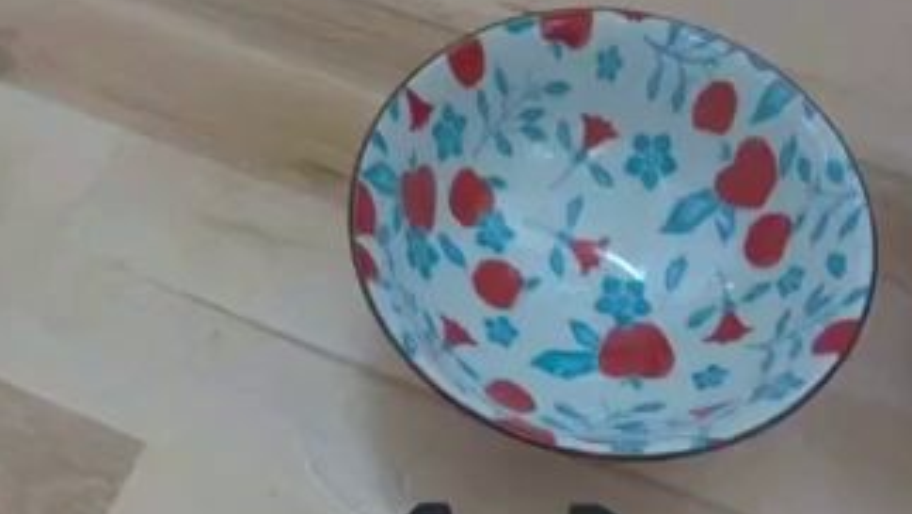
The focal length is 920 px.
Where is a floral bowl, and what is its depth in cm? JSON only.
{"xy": [616, 230], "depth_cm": 25.7}
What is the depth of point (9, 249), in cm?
26.7
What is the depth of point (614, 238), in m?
0.257
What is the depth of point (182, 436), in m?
0.246
